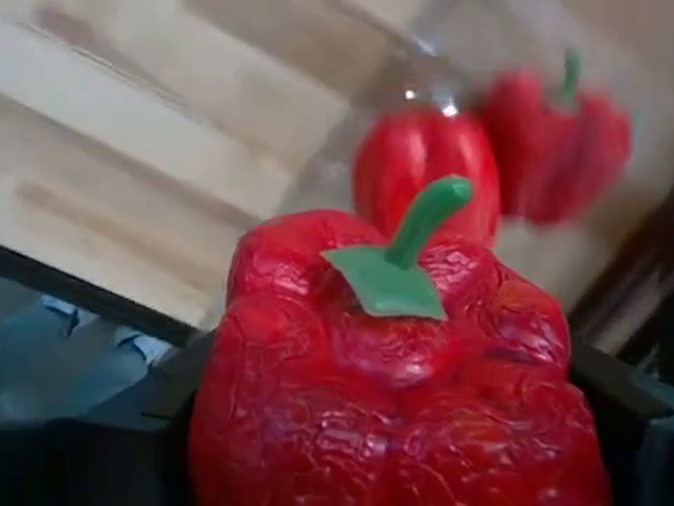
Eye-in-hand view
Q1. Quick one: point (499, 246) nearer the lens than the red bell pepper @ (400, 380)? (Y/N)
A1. N

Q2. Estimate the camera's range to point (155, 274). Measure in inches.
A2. 12

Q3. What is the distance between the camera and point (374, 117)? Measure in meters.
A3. 0.27

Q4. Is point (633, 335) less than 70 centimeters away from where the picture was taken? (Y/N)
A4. Y

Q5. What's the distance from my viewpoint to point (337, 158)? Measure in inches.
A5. 11

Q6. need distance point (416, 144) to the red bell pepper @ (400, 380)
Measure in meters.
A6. 0.17

